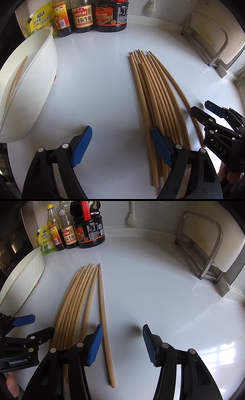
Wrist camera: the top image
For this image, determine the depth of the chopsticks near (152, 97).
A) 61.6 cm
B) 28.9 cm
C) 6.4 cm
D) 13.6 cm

D

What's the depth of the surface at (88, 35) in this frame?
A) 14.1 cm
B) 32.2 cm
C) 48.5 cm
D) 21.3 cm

D

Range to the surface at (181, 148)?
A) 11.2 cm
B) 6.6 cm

B

